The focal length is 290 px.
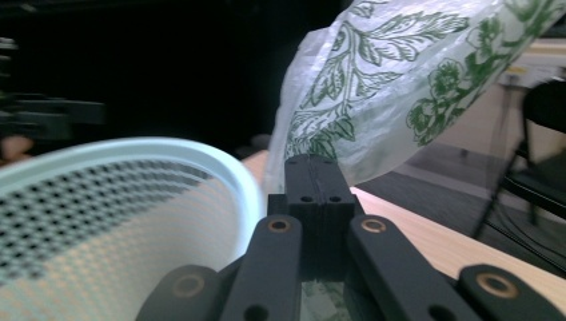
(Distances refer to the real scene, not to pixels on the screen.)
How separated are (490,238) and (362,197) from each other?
3.492 feet

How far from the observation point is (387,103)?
0.13m

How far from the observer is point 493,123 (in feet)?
4.32

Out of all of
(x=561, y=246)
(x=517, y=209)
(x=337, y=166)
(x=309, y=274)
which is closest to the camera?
(x=309, y=274)

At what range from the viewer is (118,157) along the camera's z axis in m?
0.27

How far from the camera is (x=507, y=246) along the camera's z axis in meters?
1.22

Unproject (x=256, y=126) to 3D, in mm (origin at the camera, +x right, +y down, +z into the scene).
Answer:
(-171, -226, 1960)

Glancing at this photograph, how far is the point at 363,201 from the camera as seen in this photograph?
0.56 meters

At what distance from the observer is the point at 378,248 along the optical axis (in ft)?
0.21

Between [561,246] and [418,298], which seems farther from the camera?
[561,246]

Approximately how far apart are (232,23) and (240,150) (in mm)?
752

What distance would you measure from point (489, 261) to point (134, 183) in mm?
483

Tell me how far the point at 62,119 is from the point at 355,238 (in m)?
0.33

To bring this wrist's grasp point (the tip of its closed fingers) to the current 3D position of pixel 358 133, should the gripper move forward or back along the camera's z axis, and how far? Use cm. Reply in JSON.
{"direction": "forward", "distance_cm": 2.2}

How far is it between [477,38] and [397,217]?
446mm

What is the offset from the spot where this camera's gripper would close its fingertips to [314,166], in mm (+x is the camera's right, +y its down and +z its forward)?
(4, -4, 5)

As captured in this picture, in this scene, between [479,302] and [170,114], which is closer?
[479,302]

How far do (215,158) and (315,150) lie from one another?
109 millimetres

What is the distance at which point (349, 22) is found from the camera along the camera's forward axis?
0.550 ft

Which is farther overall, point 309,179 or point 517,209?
point 517,209

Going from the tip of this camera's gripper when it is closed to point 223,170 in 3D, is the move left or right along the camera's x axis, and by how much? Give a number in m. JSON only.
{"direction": "left", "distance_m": 0.054}

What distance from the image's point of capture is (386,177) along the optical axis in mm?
1723

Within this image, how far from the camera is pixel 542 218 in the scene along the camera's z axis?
4.384ft

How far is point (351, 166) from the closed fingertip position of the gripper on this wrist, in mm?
33

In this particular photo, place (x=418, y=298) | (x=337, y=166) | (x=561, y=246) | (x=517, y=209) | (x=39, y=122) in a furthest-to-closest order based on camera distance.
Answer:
(x=517, y=209) → (x=561, y=246) → (x=39, y=122) → (x=337, y=166) → (x=418, y=298)

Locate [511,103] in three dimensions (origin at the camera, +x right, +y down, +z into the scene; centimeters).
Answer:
(98.0, -24.0, 122.9)

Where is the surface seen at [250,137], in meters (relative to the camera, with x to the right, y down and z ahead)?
(-0.210, -0.149, 1.899)
